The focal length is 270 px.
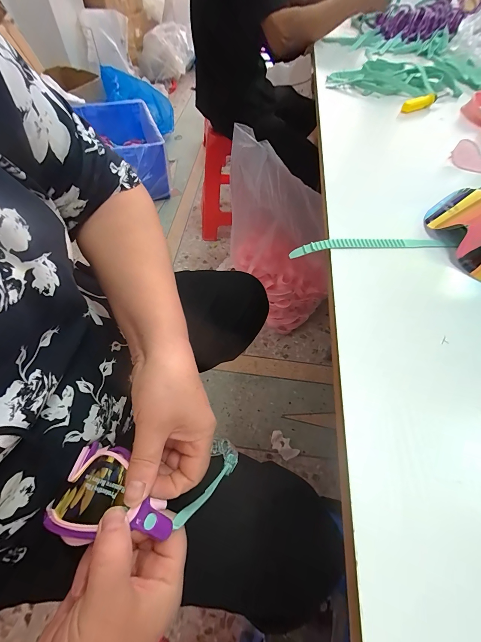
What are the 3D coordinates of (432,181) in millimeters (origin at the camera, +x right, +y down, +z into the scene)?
(480, -349, 681)

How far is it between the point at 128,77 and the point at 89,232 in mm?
2223

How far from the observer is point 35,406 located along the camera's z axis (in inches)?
8.37

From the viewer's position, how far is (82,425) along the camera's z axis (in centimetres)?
26.2

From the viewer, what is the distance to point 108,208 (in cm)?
26.2

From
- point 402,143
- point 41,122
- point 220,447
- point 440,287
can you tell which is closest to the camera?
point 41,122

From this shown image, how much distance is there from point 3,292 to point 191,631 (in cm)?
88.7

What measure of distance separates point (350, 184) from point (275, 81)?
82.8 cm

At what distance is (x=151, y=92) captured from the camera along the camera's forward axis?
6.105 ft

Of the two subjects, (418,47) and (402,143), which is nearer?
(402,143)

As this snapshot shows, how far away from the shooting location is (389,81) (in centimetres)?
57.3

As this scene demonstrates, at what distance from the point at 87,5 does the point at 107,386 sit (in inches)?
104.59

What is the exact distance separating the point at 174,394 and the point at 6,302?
0.126 m

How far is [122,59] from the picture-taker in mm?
1837

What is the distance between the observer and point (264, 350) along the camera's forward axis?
3.518 ft

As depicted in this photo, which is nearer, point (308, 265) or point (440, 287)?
point (440, 287)

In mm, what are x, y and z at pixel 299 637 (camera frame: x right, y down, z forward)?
(140, 753, 648)

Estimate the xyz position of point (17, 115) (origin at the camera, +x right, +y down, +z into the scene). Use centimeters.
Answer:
(-15.1, -13.9, 18.5)

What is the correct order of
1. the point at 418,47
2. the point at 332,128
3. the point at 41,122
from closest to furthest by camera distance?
the point at 41,122 < the point at 332,128 < the point at 418,47

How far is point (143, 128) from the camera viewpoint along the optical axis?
5.224 feet

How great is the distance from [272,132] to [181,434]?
1.213 metres

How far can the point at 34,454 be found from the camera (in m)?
0.232

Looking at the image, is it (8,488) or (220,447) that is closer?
(8,488)
